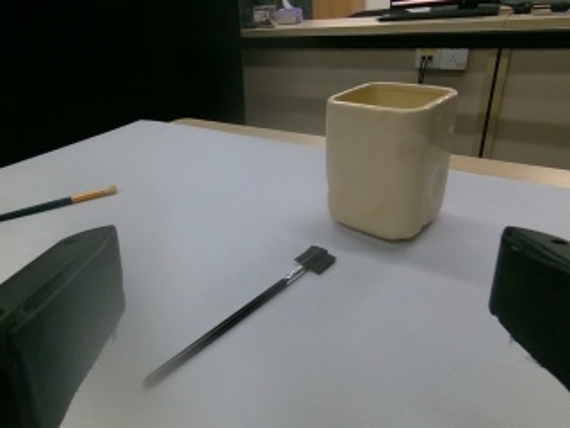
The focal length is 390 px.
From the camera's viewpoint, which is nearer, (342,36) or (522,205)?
(522,205)

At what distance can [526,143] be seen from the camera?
1.399 metres

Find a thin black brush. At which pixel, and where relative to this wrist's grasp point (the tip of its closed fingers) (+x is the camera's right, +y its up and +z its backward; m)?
[237,318], offset (-0.036, -0.062, -0.141)

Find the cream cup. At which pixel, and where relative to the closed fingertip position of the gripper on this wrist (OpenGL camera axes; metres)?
(389, 161), offset (0.070, 0.044, -0.170)

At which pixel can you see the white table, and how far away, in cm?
(449, 357), 21.8 cm

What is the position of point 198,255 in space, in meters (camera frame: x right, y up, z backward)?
(-0.072, -0.035, -0.321)

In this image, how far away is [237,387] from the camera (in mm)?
209

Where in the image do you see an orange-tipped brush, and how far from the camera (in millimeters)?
[38, 209], 411 millimeters

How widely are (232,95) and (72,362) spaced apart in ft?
4.927

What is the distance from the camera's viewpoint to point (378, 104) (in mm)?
349

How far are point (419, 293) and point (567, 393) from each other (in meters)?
0.092

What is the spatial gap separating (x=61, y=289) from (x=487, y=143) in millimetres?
1629

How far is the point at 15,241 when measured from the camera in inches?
14.10

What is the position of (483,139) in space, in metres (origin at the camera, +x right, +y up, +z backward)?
(0.738, 0.276, -1.460)

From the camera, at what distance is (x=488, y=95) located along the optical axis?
1.386 metres

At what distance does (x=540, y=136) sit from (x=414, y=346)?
144.2 cm

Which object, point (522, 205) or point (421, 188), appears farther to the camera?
point (522, 205)

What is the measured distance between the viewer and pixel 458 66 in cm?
137.5

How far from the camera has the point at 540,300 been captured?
77 mm

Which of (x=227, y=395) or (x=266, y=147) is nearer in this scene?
(x=227, y=395)

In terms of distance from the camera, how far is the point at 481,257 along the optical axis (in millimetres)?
295
